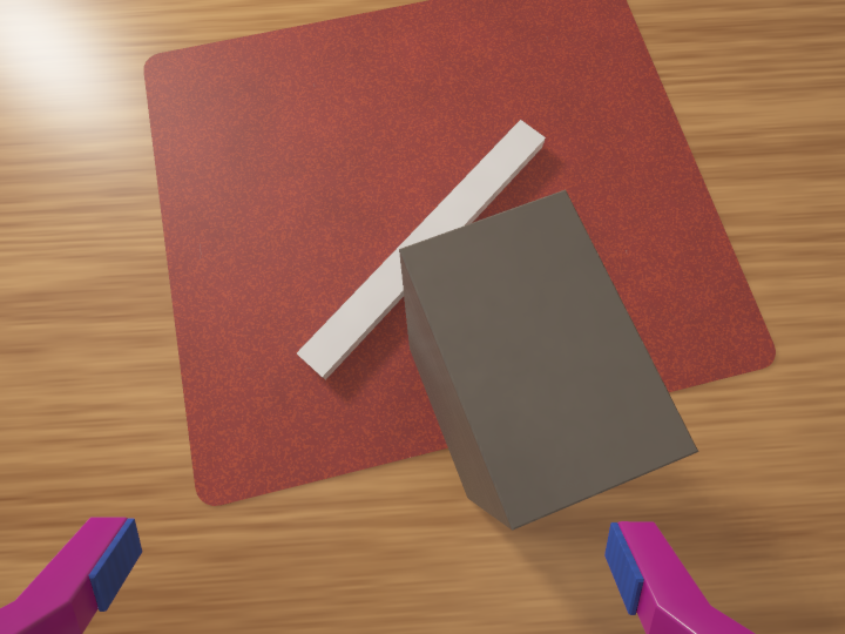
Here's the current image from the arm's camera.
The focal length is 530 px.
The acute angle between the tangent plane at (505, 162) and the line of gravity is 90°.
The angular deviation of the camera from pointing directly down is 16°.
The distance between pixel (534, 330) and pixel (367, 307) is 9 in.
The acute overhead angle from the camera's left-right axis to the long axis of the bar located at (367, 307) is 49°.
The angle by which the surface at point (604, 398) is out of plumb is 90°.
